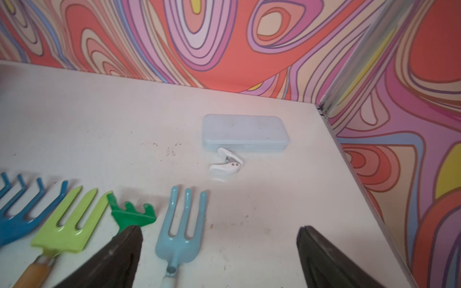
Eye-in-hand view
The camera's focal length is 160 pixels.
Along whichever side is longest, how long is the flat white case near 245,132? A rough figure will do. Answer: About 21cm
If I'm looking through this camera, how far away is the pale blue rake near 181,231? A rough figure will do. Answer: About 25cm
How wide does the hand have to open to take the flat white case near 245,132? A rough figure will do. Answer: About 9cm
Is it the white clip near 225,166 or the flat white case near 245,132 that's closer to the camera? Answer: The white clip
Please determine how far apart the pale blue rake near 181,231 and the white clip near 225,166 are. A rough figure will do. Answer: About 13cm
